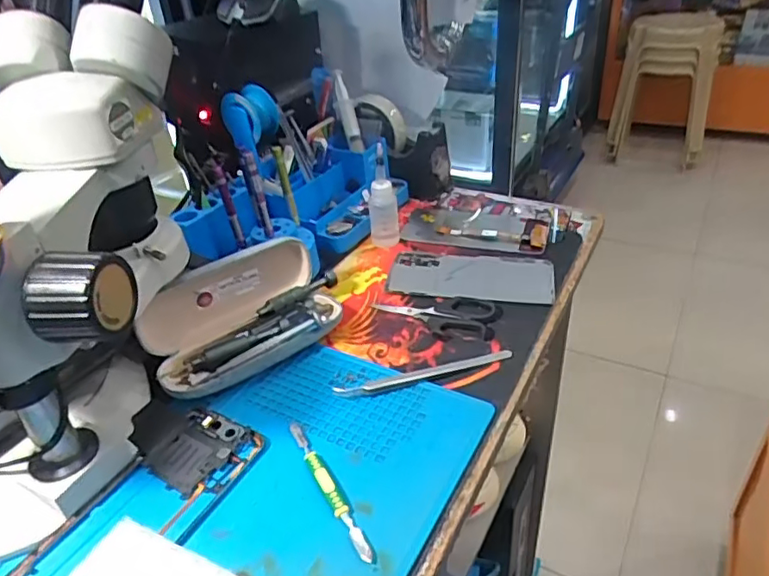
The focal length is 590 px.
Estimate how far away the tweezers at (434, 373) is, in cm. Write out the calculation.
Edge pixels: (335, 393), (513, 354)
Actual size across the line of sight ≈ 14.7 cm
Size in pixels = √((513 - 335)² + (393 - 354)²) = 182 px
Distance from the camera = focal length × actual size / size in pixels = 590 × 14.7 / 182 = 47.7 cm
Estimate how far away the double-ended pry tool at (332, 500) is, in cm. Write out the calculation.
Edge pixels: (292, 422), (373, 563)
Actual size across the line of sight ≈ 10.8 cm
Size in pixels = √((373 - 292)² + (563 - 422)²) = 163 px
Distance from the camera = focal length × actual size / size in pixels = 590 × 10.8 / 163 = 39.1 cm
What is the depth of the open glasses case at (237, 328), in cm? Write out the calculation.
Edge pixels: (156, 370), (337, 280)
Actual size across the line of sight ≈ 17.1 cm
Size in pixels = √((337 - 156)² + (370 - 280)²) = 202 px
Distance from the camera = focal length × actual size / size in pixels = 590 × 17.1 / 202 = 49.9 cm
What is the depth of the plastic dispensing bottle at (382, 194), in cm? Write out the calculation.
Edge pixels: (379, 142), (385, 247)
Actual size across the line of sight ≈ 11.2 cm
Size in pixels = √((385 - 379)² + (247 - 142)²) = 105 px
Distance from the camera = focal length × actual size / size in pixels = 590 × 11.2 / 105 = 62.9 cm
